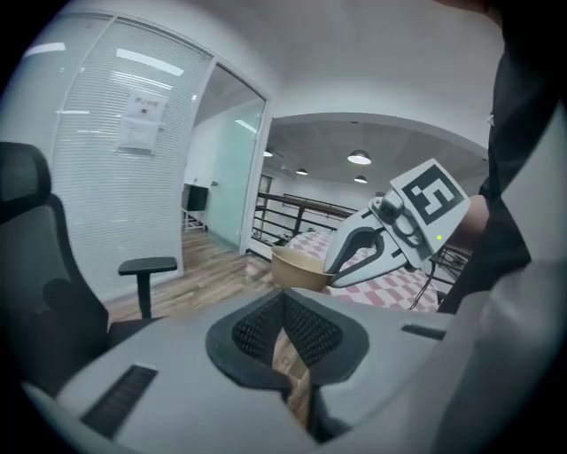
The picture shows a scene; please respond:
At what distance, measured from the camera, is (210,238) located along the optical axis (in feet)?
7.865

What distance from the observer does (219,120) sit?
2036 mm

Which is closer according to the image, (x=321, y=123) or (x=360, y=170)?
(x=321, y=123)

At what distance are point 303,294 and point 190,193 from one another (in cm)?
277.2

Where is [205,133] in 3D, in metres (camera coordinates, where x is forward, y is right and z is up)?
(2.273, -1.618, 1.931)

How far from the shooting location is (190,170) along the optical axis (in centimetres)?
267.7

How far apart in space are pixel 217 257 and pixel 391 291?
6.636 ft

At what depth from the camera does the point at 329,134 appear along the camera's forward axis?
12.923 ft

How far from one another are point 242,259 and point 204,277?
664mm

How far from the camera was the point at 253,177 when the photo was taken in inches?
70.64

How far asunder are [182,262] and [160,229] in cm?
46.0

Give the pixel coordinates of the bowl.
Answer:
(299, 269)

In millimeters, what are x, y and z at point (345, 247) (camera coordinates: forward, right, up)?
(168, 84, -31)

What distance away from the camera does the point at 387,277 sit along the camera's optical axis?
573mm

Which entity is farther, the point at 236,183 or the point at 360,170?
the point at 360,170

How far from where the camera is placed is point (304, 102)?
4.820 feet

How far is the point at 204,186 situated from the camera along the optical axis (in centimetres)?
240.1

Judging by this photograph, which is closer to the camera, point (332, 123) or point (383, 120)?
point (383, 120)
